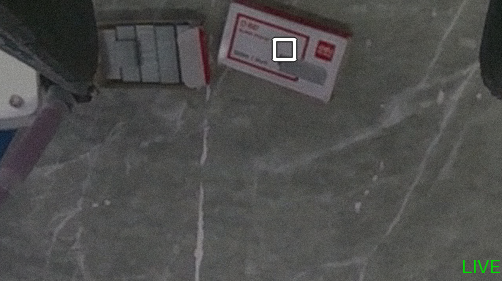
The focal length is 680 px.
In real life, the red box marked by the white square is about three inches long.
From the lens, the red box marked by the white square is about fifteen inches away.
